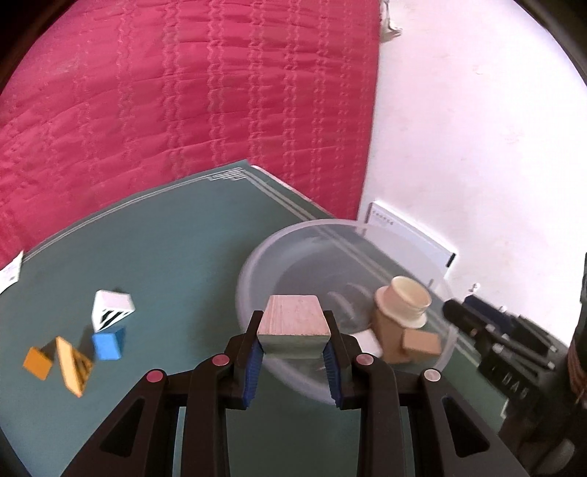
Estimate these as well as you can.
> Work out how far the spot at <246, 355> is from the small block seen at <107, 342>. Answer in centimeters. Format: JSON
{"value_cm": 18.6}
> Work out how far the spot at <226, 89> is from the crimson quilted cloth seen at <183, 91>. Answer in centimeters. Format: JSON
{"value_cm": 9.8}
> Work out how far the green counter seen at <176, 257> is from the tabletop seen at <176, 235>. Answer in centimeters. Format: JSON
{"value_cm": 5.3}
> Work out how far the spot at <228, 210> is from the spot at <411, 250>. Answer in centimeters. Format: JSON
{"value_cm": 28.8}
